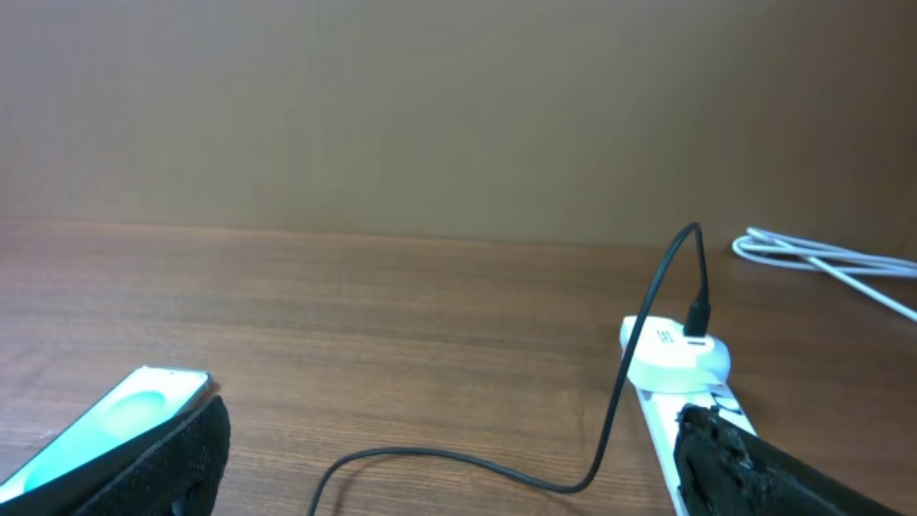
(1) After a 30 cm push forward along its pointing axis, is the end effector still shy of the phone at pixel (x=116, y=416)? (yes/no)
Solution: no
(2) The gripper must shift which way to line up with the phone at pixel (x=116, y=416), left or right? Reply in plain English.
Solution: Left for the phone at pixel (x=116, y=416).
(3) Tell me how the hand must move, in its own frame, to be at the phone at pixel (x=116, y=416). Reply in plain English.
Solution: Shift 24.3 cm to the left, 17.0 cm down and 17.9 cm forward.
